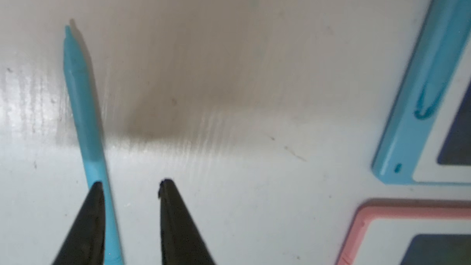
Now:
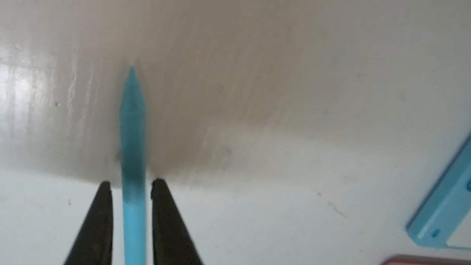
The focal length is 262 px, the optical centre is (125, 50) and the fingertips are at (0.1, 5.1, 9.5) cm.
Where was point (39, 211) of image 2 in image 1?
[9, 175]
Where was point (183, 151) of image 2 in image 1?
[131, 103]
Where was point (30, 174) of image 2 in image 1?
out of view
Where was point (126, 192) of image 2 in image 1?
[83, 150]
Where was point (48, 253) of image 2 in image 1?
[23, 219]
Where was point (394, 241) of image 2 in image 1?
[364, 184]
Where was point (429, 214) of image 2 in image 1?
[387, 149]
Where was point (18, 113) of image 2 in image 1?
out of view
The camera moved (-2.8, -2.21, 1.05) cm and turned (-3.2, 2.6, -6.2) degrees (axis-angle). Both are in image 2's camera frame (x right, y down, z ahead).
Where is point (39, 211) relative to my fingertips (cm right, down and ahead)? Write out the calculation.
Same point in image 1: (9, 175)
Lens distortion: small
Without the rotation = (9, 175) rotated by (3.2, -2.6, 6.2) degrees = (-15, 146)
Parallax in y = 146 - 211 = -65 px
Pixels from centre = 146 - 50 = 96 px
Depth = (focal length · move down - pixels from centre · move ahead) / parallax = (262 · (-2.21) - 96 · 1.05) / (-65) = (-579.02 - 100.8) / (-65) = -679.82 / (-65) = 10.5 cm
Right of the camera ≈ -3.5 cm
Down from the camera ≈ 6.0 cm
From the fingertips = (right, down, depth) - fingertips = (-3.5, 6.0, 10.5) - (0.1, 5.1, 9.5) = (-3.6, 0.9, 1.0) cm
Between the fingers? maybe
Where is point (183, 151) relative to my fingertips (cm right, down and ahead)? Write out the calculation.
Same point in image 1: (131, 103)
Lens distortion: small
Without the rotation = (131, 103) rotated by (3.2, -2.6, 6.2) degrees = (114, 88)
Parallax in x = 114 - 183 = -69 px
Pixels from centre = 114 - 125 = -11 px
Depth = (focal length · move right - pixels from centre · move ahead) / parallax = (262 · (-2.8) - (-11) · 1.05) / (-69) = (-733.6 - (-11.55)) / (-69) = -722.05 / (-69) = 10.5 cm
Right of the camera ≈ 2.3 cm
Down from the camera ≈ 3.8 cm
From the fingertips = (right, down, depth) - fingertips = (2.3, 3.8, 10.5) - (0.1, 5.1, 9.5) = (2.2, -1.3, 1.0) cm
Between the fingers? maybe
